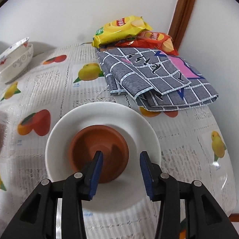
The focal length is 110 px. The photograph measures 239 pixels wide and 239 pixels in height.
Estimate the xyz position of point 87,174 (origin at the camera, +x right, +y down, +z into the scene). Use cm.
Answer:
(-2.4, 4.1, 7.6)

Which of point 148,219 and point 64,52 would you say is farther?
point 64,52

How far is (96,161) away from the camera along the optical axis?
0.094 metres

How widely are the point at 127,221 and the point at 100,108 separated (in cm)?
16.1

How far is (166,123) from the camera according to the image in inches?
7.67

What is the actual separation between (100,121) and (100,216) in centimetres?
13.4

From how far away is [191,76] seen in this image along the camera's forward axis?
235 millimetres

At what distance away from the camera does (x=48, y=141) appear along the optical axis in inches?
4.06

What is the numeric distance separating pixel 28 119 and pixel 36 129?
3.5 centimetres

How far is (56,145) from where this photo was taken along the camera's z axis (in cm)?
11.0

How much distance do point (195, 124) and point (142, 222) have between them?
0.207 meters

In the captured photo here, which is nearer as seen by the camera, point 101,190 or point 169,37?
point 101,190

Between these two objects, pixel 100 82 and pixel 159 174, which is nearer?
pixel 159 174

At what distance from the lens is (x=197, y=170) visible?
14.8 centimetres

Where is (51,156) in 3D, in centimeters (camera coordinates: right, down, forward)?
(-7.2, 3.8, 9.9)

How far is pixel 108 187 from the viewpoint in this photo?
0.115m

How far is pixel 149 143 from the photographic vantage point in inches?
4.79
